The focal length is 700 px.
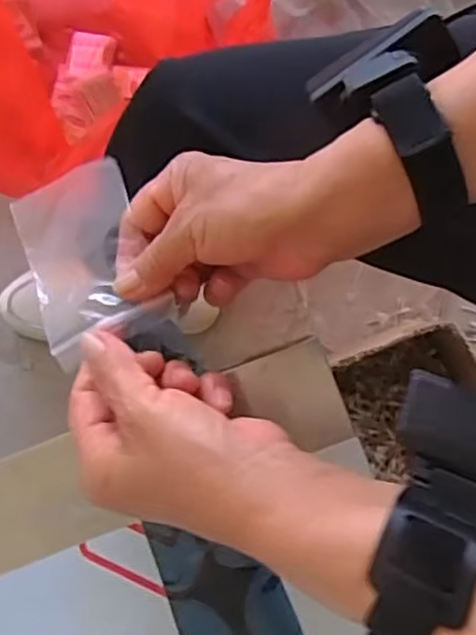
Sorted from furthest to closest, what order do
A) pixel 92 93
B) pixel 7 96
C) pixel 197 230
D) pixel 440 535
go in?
1. pixel 92 93
2. pixel 7 96
3. pixel 197 230
4. pixel 440 535

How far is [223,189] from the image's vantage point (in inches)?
12.51

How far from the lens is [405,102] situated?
28.6cm

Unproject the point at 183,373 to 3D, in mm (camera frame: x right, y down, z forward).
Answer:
(-27, 26, 350)

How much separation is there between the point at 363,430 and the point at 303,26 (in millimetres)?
431

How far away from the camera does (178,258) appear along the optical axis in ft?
1.112

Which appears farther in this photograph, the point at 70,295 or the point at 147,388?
the point at 70,295

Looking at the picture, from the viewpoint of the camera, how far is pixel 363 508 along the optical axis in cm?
28.0

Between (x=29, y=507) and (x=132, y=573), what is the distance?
0.219 feet

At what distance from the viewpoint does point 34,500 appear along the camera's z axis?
0.405m

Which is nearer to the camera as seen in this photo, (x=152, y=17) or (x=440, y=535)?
(x=440, y=535)

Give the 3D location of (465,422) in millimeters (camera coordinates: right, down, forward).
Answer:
(90, 40, 286)

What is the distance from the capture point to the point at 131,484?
11.79 inches

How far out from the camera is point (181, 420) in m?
0.298

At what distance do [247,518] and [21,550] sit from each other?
0.585ft

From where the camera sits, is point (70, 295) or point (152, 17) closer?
point (70, 295)

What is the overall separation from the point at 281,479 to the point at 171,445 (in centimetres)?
4.6

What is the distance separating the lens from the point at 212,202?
0.318m

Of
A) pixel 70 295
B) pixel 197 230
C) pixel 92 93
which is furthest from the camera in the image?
pixel 92 93

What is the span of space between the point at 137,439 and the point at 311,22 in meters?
0.538

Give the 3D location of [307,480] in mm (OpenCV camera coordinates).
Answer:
(28, 63, 291)

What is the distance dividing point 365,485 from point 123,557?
165 millimetres

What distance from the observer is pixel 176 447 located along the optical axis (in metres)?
0.291
